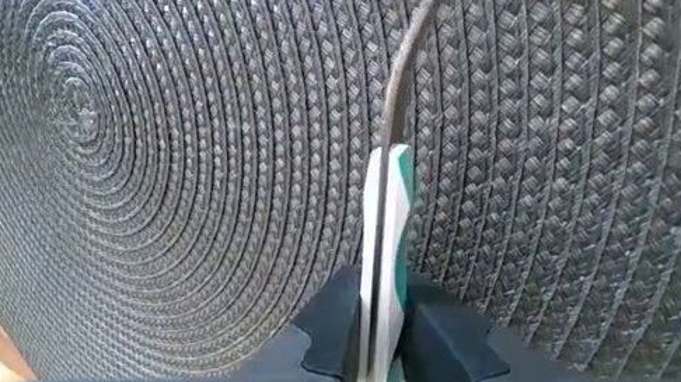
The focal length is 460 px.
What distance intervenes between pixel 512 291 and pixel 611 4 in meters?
0.055

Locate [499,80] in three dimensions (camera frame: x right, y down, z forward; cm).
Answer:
(2.9, -2.0, 8.3)

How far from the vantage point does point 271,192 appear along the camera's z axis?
0.120 metres

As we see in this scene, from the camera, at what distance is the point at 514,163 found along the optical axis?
0.086 m

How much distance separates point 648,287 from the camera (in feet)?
0.263

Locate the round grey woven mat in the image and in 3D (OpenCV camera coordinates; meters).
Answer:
[146,139], at (-0.060, -0.016, 0.141)

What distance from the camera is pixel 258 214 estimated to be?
0.125 meters

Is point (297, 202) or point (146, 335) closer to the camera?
point (297, 202)

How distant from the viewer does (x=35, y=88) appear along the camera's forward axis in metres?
0.165

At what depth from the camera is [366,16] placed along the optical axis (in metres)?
0.093

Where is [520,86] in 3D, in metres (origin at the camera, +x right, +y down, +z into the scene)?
(0.032, -0.019, 0.082)

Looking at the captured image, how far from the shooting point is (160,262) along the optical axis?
6.18 inches

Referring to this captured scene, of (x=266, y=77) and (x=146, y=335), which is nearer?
(x=266, y=77)

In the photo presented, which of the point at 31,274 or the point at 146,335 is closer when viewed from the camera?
the point at 146,335

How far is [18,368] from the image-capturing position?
10.75 inches

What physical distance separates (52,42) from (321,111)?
0.349ft

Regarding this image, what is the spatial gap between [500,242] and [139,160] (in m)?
0.113

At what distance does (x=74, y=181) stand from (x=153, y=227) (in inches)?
1.72

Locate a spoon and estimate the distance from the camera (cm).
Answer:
[387,223], 8.1 cm
